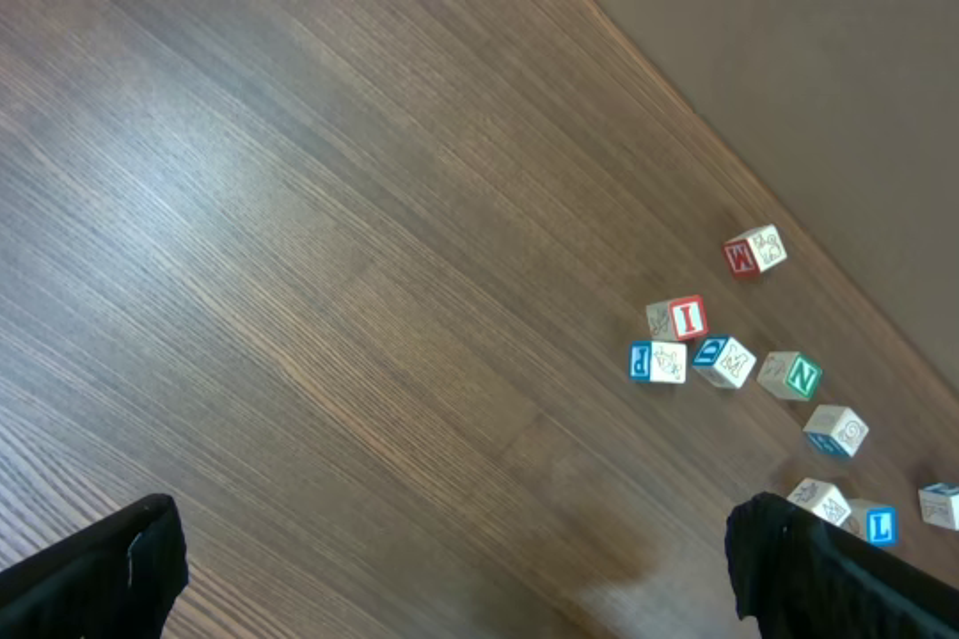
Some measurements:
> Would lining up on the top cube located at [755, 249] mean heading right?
yes
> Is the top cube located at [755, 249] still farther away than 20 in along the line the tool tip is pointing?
no
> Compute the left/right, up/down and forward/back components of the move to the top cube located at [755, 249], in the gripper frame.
right: 9.1 in, down: 3.1 in and forward: 14.5 in
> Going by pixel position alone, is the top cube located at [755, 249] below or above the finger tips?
above
